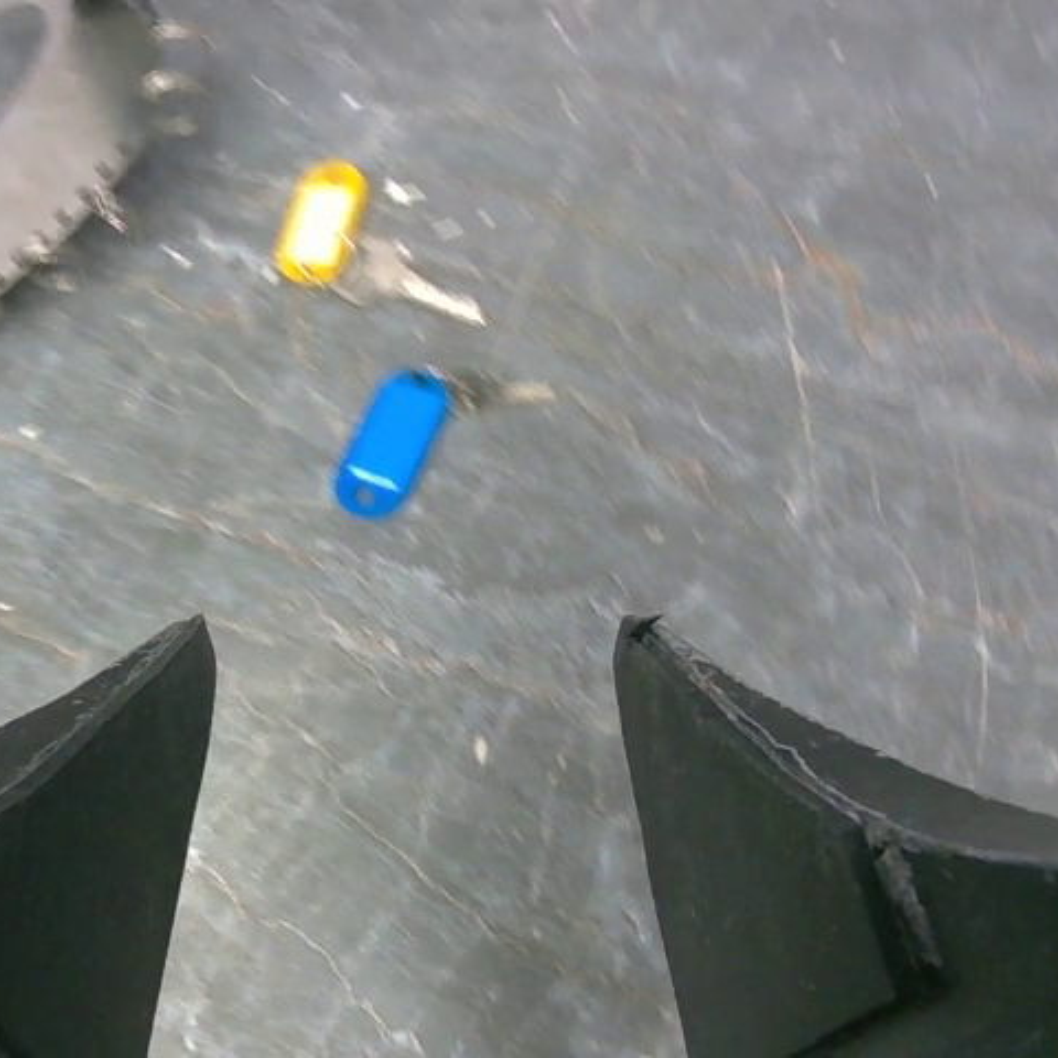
Query: Planning a pinch grasp on the blue key: how wide is it?
A) 3.8 cm
B) 2.2 cm
Result: B) 2.2 cm
Query: how long is the blue key
A) 4.7 cm
B) 2.5 cm
Result: A) 4.7 cm
